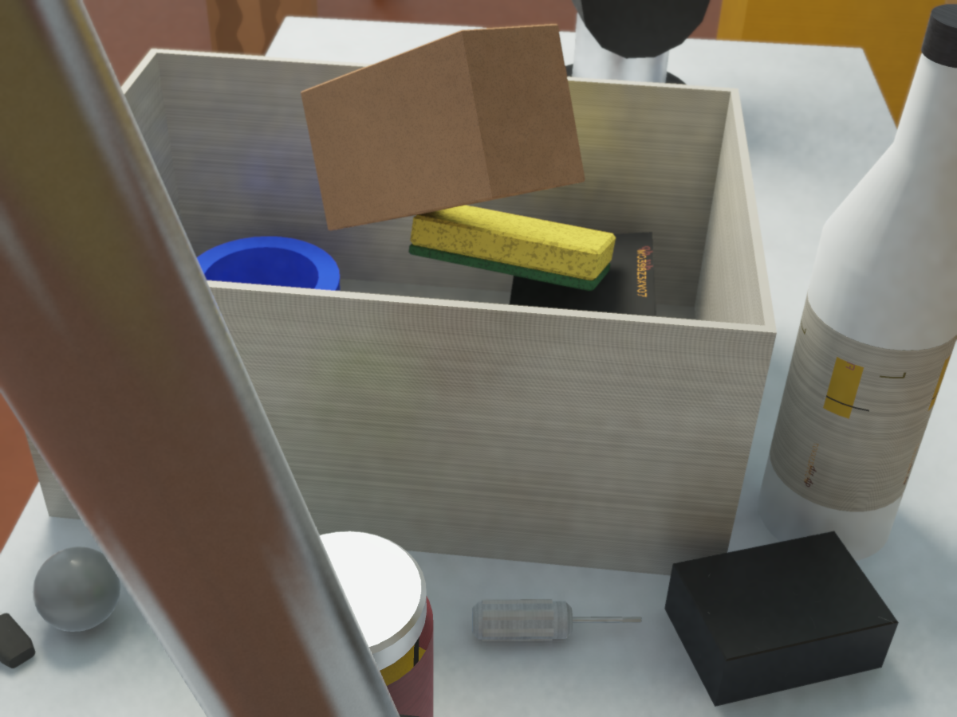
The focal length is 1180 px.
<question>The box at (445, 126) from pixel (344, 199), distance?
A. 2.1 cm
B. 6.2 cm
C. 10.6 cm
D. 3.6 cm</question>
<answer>C. 10.6 cm</answer>
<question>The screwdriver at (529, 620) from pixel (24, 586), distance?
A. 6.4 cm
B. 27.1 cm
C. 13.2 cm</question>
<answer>B. 27.1 cm</answer>
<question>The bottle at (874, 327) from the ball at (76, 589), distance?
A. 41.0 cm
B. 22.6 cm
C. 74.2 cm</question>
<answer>A. 41.0 cm</answer>
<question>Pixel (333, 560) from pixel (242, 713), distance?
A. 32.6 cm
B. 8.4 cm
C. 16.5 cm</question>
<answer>C. 16.5 cm</answer>
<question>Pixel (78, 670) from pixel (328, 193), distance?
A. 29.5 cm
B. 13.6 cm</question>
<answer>A. 29.5 cm</answer>
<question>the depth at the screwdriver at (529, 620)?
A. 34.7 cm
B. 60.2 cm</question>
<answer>B. 60.2 cm</answer>
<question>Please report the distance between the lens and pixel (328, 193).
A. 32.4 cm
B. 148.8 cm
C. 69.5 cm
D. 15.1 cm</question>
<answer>C. 69.5 cm</answer>
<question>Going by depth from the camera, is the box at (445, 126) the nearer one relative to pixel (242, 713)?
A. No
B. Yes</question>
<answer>A. No</answer>
